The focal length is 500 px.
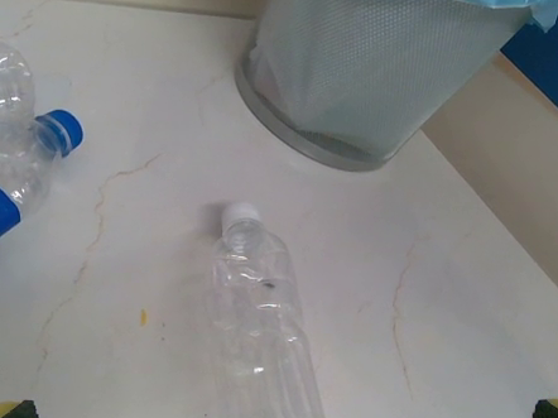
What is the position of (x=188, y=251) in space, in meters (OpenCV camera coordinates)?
(-0.068, 0.032, 0.370)

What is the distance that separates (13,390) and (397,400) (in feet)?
0.856

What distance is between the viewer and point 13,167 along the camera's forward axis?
0.316 meters

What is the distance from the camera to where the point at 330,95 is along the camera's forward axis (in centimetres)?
47.1

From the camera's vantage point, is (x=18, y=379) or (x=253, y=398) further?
(x=253, y=398)

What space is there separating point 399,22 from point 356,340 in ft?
0.829

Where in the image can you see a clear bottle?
[267,356]

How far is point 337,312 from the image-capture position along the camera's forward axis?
0.398 m

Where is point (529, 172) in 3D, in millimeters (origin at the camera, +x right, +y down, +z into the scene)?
(323, -47, 644)

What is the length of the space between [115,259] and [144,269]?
0.068ft

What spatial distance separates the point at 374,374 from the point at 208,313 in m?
0.137

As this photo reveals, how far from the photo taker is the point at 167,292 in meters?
0.338

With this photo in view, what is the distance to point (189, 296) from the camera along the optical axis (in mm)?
344

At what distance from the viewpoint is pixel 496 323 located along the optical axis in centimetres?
48.6

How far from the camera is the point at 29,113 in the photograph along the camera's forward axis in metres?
0.344

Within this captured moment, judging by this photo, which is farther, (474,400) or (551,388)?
(551,388)

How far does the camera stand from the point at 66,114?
1.154ft

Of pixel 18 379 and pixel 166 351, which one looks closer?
pixel 18 379
